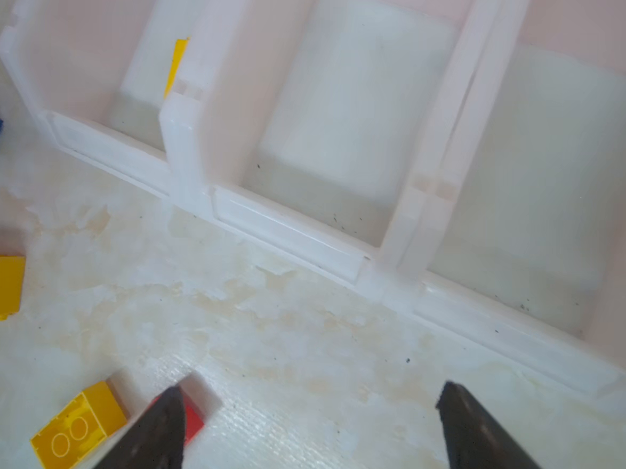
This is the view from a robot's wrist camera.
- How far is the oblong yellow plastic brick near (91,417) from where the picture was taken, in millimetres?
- approximately 225mm
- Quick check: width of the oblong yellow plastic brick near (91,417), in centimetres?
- approximately 3.1cm
